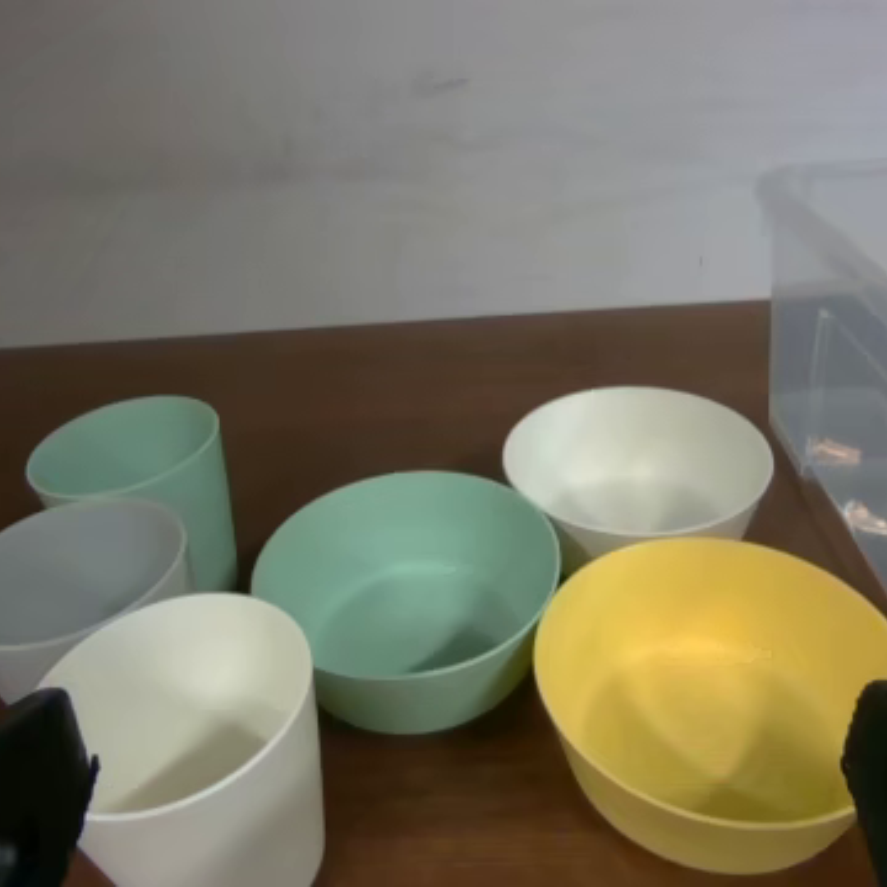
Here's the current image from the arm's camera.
<question>Forward gap along the gripper's pointing direction between gripper tips and the yellow bowl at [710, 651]? Reply in plain English.</question>
<answer>6.9 inches.</answer>
<question>How much reach is still needed along the approach axis to get level with the white cup at [87, 562]? Reply in plain English.</question>
<answer>The white cup at [87, 562] is 7.0 inches ahead.</answer>
<question>Relative to my gripper, is the white cup at [87, 562] on the left or the right? Reply in plain English.</question>
<answer>Should be left.</answer>
<question>Estimate the left/right move needed to align the gripper with the yellow bowl. Reply in plain English.</question>
<answer>Just about 3.6 inches right.</answer>
